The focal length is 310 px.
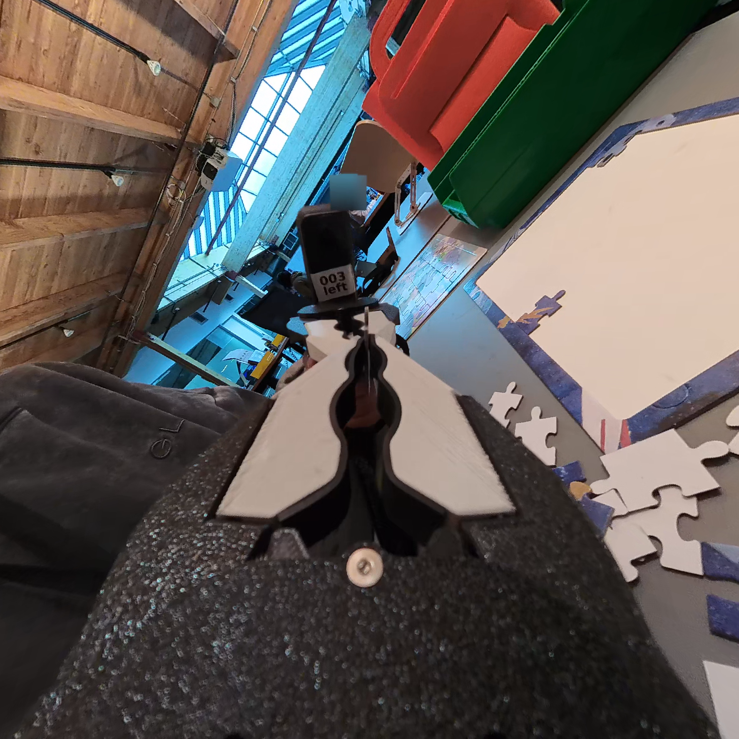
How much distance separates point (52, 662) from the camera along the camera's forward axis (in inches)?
7.43

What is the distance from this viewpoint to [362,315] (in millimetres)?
246

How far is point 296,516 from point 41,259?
17.291 ft

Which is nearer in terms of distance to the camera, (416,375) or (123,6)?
(416,375)

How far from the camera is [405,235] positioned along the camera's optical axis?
1.035 metres

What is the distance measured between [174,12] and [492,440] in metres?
5.180

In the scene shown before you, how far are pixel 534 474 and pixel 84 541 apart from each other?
1.027 ft

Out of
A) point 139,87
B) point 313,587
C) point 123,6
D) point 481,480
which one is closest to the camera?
point 313,587

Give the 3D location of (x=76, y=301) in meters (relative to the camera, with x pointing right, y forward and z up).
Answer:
(-3.972, 4.202, 0.926)

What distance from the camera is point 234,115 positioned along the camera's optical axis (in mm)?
4350

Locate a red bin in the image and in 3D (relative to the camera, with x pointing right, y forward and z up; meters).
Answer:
(440, 80), at (0.126, 0.554, 0.517)

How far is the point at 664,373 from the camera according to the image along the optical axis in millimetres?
153

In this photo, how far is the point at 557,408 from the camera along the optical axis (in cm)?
19.2

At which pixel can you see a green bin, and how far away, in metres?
(540, 140), 0.357 metres

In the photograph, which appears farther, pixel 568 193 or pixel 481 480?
pixel 568 193

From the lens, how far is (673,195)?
0.696 feet

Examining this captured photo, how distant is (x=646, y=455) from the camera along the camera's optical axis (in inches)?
5.41

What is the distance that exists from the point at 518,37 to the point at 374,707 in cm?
79.3

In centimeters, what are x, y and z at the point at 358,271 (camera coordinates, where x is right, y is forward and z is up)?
(-3.8, 106.1, 33.4)
